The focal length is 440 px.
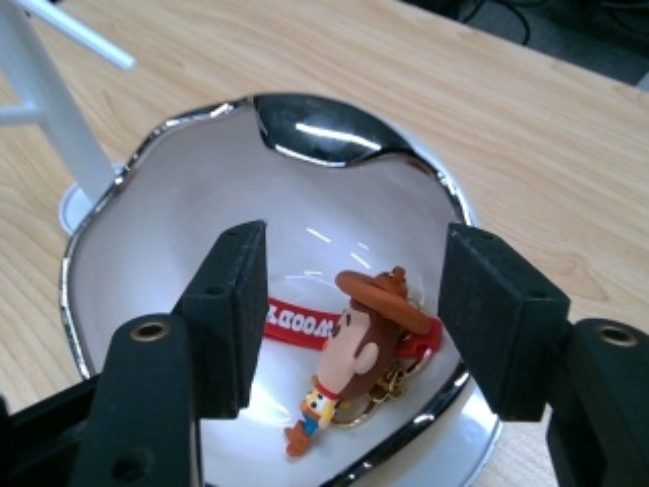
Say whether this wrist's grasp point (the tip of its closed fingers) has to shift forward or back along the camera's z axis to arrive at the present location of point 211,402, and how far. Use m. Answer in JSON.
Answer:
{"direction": "back", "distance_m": 0.034}

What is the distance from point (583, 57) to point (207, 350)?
5.389 feet

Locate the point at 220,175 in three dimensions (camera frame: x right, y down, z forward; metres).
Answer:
(-0.041, -0.026, 0.172)

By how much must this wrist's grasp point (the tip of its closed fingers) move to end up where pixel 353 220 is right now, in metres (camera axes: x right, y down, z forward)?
(0.004, -0.016, 0.061)

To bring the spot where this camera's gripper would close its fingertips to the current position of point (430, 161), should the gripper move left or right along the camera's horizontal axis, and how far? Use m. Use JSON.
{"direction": "right", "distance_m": 0.022}

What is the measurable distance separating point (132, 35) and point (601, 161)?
1.211 ft

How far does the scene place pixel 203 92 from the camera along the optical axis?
32.3 cm

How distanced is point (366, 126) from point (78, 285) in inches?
4.01

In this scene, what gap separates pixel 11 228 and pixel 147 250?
14.8 cm

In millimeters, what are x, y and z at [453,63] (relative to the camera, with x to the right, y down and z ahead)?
(96, -134, 330)

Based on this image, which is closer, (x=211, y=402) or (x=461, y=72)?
(x=211, y=402)

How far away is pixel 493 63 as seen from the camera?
32.8 centimetres

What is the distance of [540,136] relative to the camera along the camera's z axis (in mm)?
284

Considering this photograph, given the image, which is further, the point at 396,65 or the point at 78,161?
the point at 396,65

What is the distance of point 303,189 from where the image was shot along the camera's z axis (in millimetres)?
181

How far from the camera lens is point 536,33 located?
144.1 centimetres

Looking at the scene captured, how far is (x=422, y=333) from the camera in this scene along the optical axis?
0.143 metres

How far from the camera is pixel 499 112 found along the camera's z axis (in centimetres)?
29.8

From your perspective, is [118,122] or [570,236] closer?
[570,236]

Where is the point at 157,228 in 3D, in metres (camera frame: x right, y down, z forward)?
(-0.065, -0.006, 0.170)

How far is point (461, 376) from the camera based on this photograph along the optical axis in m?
0.098

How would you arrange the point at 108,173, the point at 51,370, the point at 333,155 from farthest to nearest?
the point at 108,173
the point at 51,370
the point at 333,155

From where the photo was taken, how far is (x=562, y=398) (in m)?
0.071

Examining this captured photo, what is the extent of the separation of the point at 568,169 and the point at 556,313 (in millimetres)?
231

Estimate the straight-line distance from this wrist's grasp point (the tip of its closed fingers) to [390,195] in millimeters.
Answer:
47

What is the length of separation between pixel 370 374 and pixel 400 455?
0.043 m

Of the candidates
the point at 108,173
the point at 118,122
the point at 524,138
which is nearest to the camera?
the point at 108,173
